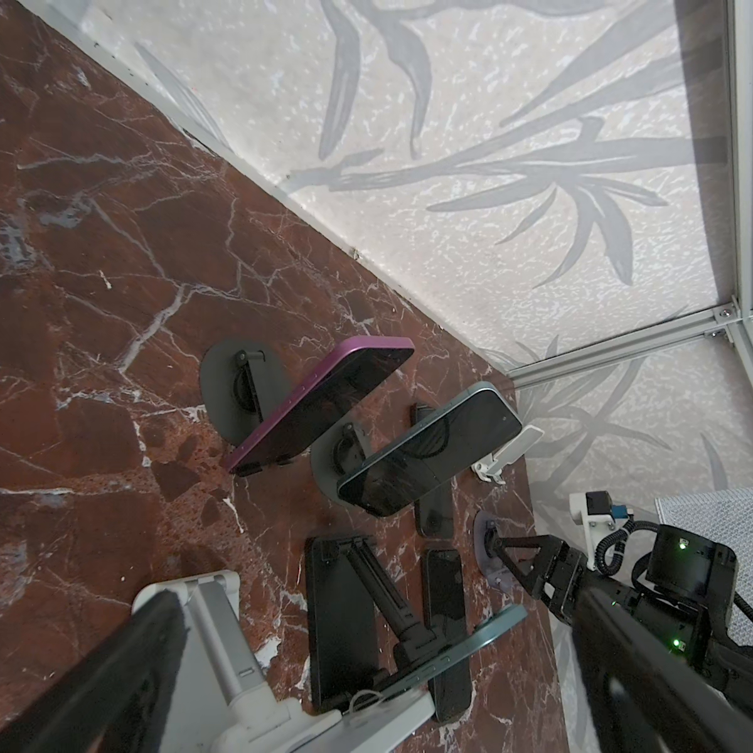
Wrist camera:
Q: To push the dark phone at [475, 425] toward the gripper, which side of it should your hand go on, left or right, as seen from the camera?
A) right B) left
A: A)
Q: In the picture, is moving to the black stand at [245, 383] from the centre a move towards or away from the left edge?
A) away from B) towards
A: B)
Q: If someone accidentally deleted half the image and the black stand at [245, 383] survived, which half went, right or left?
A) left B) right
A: B)
